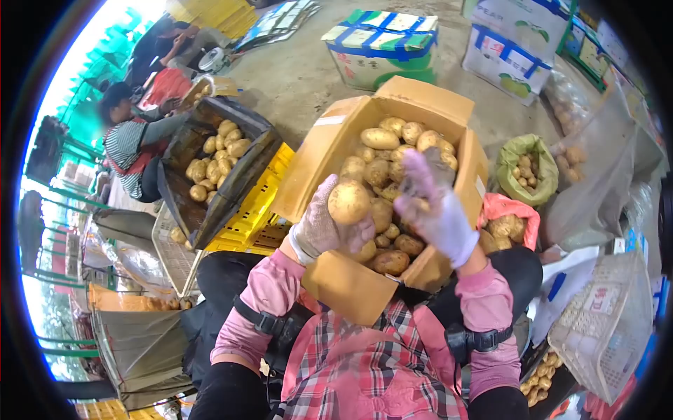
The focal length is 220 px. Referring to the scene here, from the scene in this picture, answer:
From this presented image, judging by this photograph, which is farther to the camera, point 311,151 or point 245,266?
point 311,151

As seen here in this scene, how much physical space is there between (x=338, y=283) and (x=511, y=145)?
71.4 centimetres

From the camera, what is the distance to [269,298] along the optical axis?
1.049ft

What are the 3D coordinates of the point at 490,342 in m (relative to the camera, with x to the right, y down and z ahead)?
(0.215, 0.174, 0.233)

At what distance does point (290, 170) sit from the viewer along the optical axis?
0.614 m

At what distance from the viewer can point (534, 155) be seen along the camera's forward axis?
58.2 cm

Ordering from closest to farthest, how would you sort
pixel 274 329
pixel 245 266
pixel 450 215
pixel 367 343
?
pixel 450 215
pixel 274 329
pixel 367 343
pixel 245 266

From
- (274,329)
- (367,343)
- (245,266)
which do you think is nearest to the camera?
(274,329)

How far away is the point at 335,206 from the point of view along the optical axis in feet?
0.925

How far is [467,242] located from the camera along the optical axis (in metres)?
0.254

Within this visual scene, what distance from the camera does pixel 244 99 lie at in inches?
48.54

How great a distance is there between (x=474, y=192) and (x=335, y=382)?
50.5 centimetres

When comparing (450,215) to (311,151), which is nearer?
(450,215)

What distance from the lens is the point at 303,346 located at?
41.3 cm

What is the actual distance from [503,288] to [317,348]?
0.381 m

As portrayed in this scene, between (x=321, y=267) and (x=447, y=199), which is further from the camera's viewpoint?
(x=321, y=267)

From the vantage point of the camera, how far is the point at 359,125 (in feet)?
1.938

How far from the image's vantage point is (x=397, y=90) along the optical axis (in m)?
0.526

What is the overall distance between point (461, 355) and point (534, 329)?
1.775 feet

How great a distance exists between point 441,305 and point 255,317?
364 millimetres

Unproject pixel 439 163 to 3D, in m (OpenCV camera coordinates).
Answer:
(0.231, -0.158, 0.485)

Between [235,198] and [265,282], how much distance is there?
328 millimetres

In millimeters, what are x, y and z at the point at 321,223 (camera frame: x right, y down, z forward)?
(-37, -4, 316)
